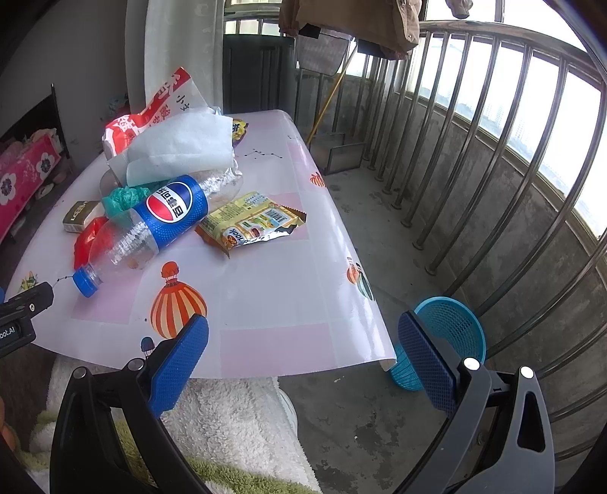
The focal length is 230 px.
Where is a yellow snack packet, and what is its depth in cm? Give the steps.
Position in the image: (251, 218)
Edge pixels: (202, 238), (287, 207)
Size in pixels = sqrt((287 - 202)**2 + (238 - 207)**2) = 90 px
Real size ~ 11.4 cm
Distance from the camera = focal length * real size / size in pixels = 230 * 11.4 / 90 = 29.1 cm
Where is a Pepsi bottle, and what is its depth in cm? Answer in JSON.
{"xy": [125, 244], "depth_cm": 18.6}
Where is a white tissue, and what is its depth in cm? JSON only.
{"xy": [190, 141], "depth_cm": 23.7}
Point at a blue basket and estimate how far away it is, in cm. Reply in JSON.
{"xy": [443, 316], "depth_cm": 54.8}
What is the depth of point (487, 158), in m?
0.59
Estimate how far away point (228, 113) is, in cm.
97.0
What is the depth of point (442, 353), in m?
0.07
